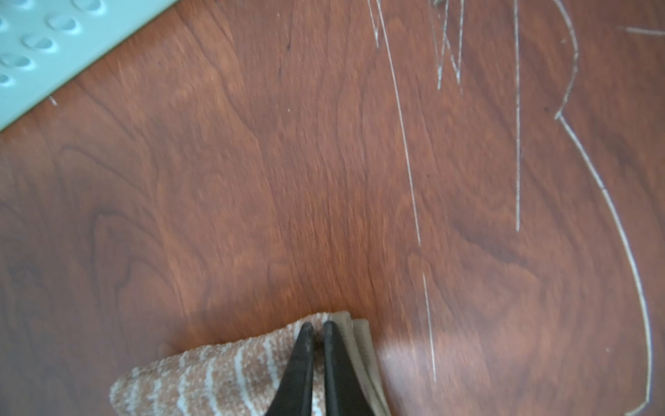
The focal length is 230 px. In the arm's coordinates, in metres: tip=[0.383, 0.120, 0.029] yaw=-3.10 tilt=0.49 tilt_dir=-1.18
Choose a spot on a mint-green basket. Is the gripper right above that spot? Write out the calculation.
Mint-green basket: pixel (56, 35)
Going straight down, the gripper lands at: (324, 338)
Gap right in the image ~ -0.120 m
Gap up in the image ~ 0.120 m
Image right, in the arm's axes = (cos(yaw), sin(yaw)) = (cos(-3.10), sin(-3.10)) = (-0.999, -0.042)
Image up, in the arm's axes = (-sin(yaw), cos(yaw)) = (0.042, -0.999)
Move = gap right * image right + gap up * image up = -0.120 * (-0.999, -0.042) + 0.120 * (0.042, -0.999) = (0.125, -0.115) m
Goal = tip + move = (0.383, 0.120) + (0.125, -0.115) = (0.508, 0.005) m
Length of the move = sqrt(0.125**2 + (-0.115)**2) = 0.170 m
Lined up (within 0.02 m)? 0.170 >= 0.02, so no
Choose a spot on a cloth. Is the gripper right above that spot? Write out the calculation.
Cloth: pixel (222, 379)
Going straight down, the gripper lands at: (324, 338)
Gap right in the image ~ -0.049 m
Gap up in the image ~ -0.026 m
Image right, in the arm's axes = (cos(yaw), sin(yaw)) = (cos(-3.10), sin(-3.10)) = (-0.999, -0.042)
Image up, in the arm's axes = (-sin(yaw), cos(yaw)) = (0.042, -0.999)
Move = gap right * image right + gap up * image up = -0.049 * (-0.999, -0.042) + (-0.026) * (0.042, -0.999) = (0.048, 0.028) m
Goal = tip + move = (0.383, 0.120) + (0.048, 0.028) = (0.431, 0.148) m
Length of the move = sqrt(0.048**2 + 0.028**2) = 0.056 m
Lined up (within 0.02 m)? 0.056 >= 0.02, so no
